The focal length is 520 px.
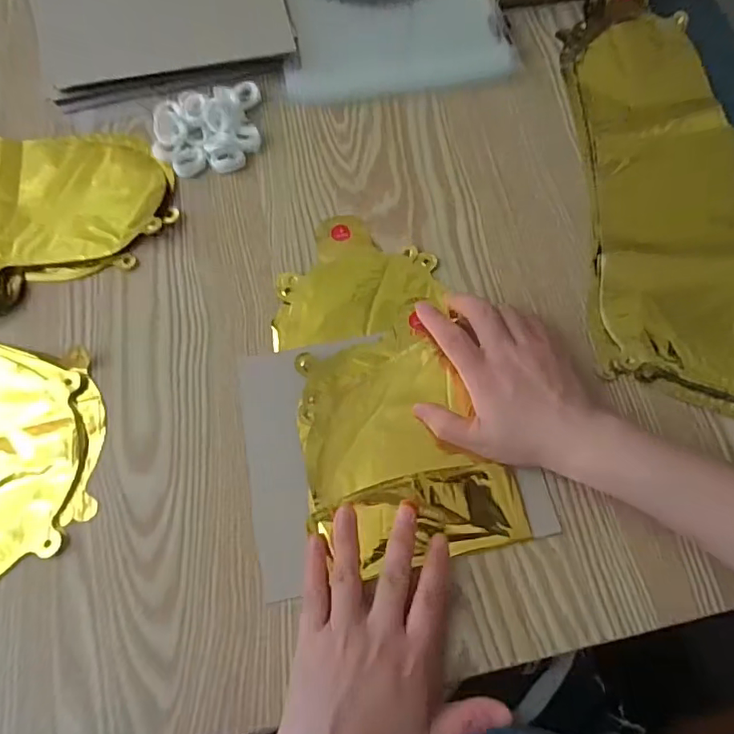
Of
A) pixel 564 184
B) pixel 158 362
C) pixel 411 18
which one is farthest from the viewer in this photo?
pixel 411 18

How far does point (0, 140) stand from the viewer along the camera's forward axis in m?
0.461

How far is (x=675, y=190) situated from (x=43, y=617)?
547 millimetres

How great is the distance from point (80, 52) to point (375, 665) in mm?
570

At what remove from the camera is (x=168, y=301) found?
40.6cm

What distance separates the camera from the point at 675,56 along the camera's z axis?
0.446 metres

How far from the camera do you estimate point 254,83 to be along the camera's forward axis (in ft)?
1.542

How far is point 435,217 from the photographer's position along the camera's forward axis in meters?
0.423

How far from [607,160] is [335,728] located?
0.454m

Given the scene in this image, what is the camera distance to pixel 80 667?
323 mm

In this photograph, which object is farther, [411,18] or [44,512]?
[411,18]

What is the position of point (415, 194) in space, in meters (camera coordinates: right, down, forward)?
(0.043, -0.144, 0.431)

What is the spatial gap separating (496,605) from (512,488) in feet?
0.241

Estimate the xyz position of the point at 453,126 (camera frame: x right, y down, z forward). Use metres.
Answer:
(0.079, -0.213, 0.453)

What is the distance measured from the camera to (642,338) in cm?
37.1

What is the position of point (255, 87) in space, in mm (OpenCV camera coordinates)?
(-96, -248, 468)

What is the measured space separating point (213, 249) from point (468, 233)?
0.204 metres

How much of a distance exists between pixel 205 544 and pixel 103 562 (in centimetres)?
6.2

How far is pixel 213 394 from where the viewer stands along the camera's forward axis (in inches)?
14.89

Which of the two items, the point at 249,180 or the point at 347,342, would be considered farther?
the point at 249,180

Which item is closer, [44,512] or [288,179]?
[44,512]

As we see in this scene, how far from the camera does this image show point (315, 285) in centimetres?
40.2

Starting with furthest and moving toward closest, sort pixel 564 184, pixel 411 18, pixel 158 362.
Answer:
pixel 411 18, pixel 564 184, pixel 158 362
